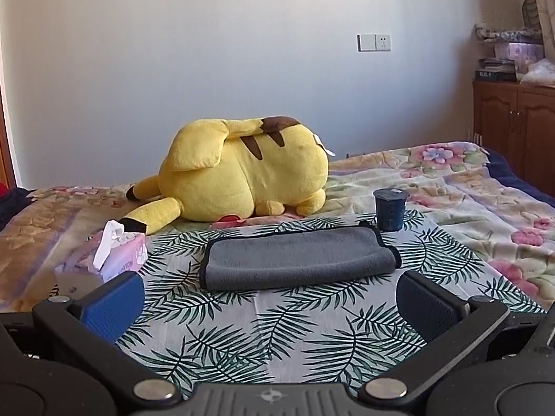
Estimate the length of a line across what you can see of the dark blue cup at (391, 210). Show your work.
True size ≈ 7.8 cm
Opposite edges: (391, 188), (391, 231)
Size in pixels = 231 - 188 = 43 px
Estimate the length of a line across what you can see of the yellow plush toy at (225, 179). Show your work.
True size ≈ 20.8 cm
Opposite edges: (219, 119), (230, 215)
Size in pixels = sqrt((230 - 219)^2 + (215 - 119)^2) = 97 px
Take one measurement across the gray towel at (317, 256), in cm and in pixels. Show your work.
True size ≈ 27.8 cm
Opposite edges: (201, 267), (395, 250)
Size in pixels = sqrt((395 - 201)^2 + (267 - 250)^2) = 195 px
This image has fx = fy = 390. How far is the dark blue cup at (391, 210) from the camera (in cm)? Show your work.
Distance = focal length * true size / size in pixels = 390 * 7.8 / 43 = 70.7 cm
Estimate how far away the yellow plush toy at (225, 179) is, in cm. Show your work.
Distance = focal length * true size / size in pixels = 390 * 20.8 / 97 = 83.6 cm
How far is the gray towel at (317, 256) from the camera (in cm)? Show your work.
Distance = focal length * true size / size in pixels = 390 * 27.8 / 195 = 55.6 cm
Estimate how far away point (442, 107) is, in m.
1.878
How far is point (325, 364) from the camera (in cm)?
36.8
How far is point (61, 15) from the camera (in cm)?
157.3
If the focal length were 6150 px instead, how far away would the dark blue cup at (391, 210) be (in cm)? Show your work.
Distance = focal length * true size / size in pixels = 6150 * 7.8 / 43 = 1115.6 cm
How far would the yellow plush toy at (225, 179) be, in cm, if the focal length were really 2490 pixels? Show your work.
Distance = focal length * true size / size in pixels = 2490 * 20.8 / 97 = 533.9 cm
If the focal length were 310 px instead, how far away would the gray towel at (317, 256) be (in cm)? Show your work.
Distance = focal length * true size / size in pixels = 310 * 27.8 / 195 = 44.2 cm
